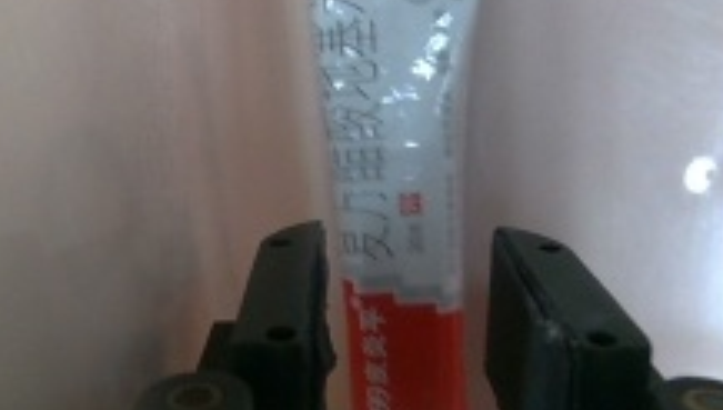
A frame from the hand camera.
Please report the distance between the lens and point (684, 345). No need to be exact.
roughly 13 cm
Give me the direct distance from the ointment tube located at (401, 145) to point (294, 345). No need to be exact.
roughly 3 cm
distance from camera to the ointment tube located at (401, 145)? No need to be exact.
roughly 9 cm
